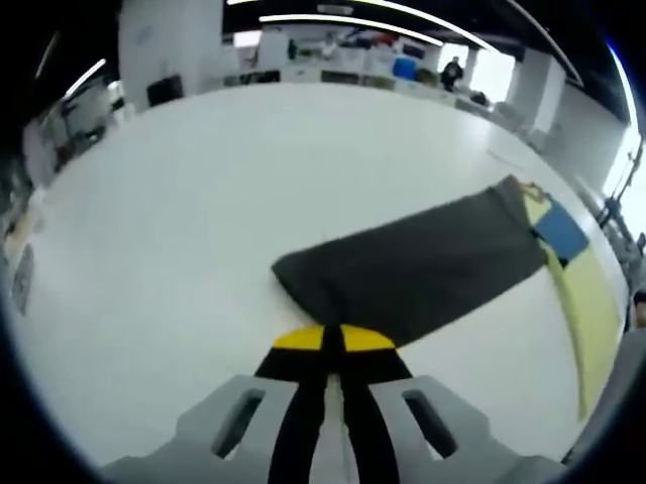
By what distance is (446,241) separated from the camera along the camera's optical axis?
175mm

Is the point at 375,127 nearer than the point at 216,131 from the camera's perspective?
No

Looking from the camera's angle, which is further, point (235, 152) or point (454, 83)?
point (454, 83)

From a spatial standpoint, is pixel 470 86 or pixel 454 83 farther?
pixel 470 86

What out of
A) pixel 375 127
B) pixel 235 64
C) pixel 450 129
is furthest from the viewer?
pixel 235 64

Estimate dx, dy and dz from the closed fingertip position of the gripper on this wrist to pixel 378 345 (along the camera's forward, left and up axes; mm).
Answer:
(-38, -24, 2)

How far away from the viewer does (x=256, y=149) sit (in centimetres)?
26.5

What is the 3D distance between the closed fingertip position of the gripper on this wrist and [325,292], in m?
0.02

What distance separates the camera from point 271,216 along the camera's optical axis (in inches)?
7.16

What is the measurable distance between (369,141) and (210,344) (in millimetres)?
326

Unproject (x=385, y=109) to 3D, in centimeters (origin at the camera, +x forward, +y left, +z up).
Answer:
(48.0, -14.5, 33.5)

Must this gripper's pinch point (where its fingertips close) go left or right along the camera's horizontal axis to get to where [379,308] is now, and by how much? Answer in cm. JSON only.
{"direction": "right", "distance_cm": 3.4}

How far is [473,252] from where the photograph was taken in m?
0.17

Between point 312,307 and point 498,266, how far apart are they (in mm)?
177

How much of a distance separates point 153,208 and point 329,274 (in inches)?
8.19

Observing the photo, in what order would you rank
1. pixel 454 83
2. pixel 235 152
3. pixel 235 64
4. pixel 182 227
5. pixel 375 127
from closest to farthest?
pixel 182 227 → pixel 235 152 → pixel 375 127 → pixel 235 64 → pixel 454 83

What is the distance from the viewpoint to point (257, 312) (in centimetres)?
12.5

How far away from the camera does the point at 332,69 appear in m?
1.65

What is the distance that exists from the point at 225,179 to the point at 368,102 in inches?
19.62

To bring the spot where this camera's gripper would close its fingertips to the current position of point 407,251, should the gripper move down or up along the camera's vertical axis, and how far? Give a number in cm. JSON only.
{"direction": "up", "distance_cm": 3.9}

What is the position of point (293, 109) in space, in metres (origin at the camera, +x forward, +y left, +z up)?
(0.409, 0.081, 0.281)

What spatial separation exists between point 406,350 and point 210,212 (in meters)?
0.20

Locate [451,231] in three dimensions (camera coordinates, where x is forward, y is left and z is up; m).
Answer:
(0.185, -0.118, 0.005)

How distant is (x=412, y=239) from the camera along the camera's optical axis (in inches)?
6.84

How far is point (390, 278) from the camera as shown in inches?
5.72

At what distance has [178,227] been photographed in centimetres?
16.4

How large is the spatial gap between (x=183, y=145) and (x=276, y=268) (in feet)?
1.03
